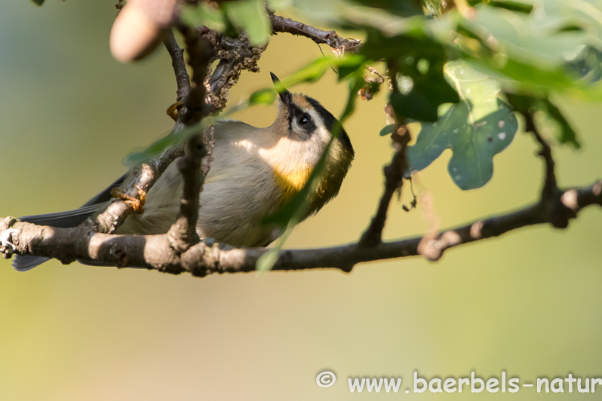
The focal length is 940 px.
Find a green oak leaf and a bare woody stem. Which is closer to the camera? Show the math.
Green oak leaf: pixel (578, 20), depth ≈ 21.7 cm
Bare woody stem: pixel (194, 143), depth ≈ 27.5 cm
Depths: 21.7 < 27.5
Closer: green oak leaf
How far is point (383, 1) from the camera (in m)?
0.219
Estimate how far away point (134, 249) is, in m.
0.358
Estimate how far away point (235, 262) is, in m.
0.313
